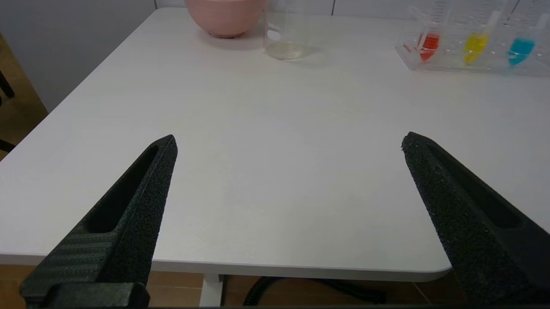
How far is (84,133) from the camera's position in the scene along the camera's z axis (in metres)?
0.313

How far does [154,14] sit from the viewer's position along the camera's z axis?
1.903ft

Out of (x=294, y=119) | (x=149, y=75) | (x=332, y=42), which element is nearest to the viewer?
(x=294, y=119)

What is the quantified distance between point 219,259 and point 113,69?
341mm

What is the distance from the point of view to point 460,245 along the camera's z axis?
0.084 metres

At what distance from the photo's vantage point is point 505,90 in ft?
1.400

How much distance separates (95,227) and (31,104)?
201.7 centimetres

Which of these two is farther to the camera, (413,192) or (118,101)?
(118,101)

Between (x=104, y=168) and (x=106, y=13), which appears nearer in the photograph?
(x=104, y=168)

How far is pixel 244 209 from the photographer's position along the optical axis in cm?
25.4

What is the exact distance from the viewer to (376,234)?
0.795 feet

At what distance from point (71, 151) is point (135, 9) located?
50.5 centimetres

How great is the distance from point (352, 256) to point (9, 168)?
0.330 m

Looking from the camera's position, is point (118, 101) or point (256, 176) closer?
point (256, 176)

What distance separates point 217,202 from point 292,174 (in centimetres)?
7.8

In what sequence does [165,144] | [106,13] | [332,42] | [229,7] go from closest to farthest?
[165,144]
[229,7]
[332,42]
[106,13]

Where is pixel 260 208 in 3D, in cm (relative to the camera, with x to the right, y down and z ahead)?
(-1.3, 4.8, 25.5)

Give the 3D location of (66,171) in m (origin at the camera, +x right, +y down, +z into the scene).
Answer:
(-0.204, 0.016, 0.274)

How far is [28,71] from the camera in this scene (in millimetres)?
786

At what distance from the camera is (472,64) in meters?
0.474

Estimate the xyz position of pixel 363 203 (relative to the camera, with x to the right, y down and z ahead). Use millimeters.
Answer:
(81, 45, 265)

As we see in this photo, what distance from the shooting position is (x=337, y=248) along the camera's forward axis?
231 mm

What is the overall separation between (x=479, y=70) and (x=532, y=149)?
7.61 inches
